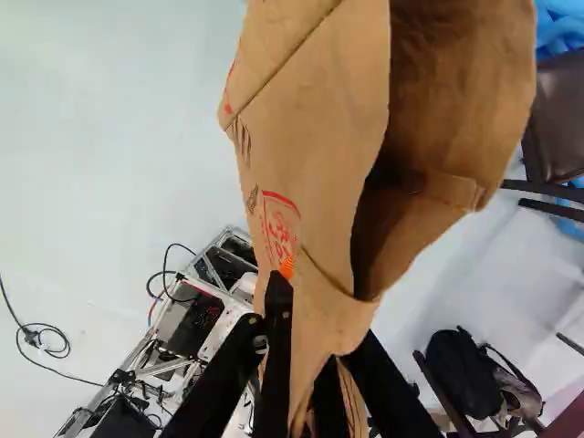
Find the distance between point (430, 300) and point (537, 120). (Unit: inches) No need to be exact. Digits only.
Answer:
40
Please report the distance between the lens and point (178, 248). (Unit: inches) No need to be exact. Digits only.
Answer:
46
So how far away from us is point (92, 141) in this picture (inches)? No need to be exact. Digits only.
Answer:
40
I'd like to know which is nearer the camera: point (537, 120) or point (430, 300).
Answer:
point (537, 120)
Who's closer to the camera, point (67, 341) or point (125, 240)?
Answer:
point (125, 240)
